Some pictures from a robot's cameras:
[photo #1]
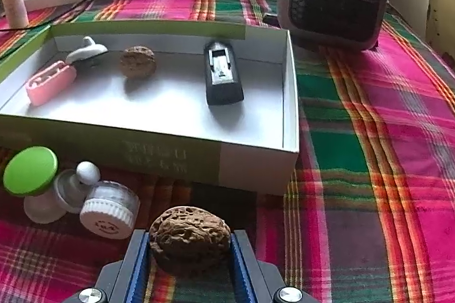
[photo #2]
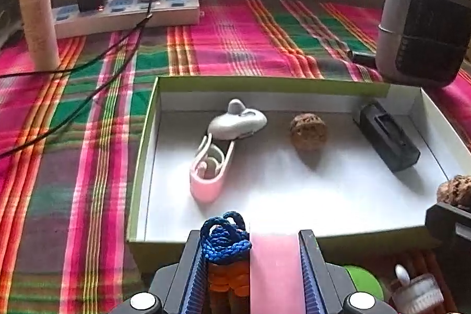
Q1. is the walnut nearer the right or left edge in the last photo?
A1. Right.

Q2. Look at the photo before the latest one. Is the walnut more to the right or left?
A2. Left.

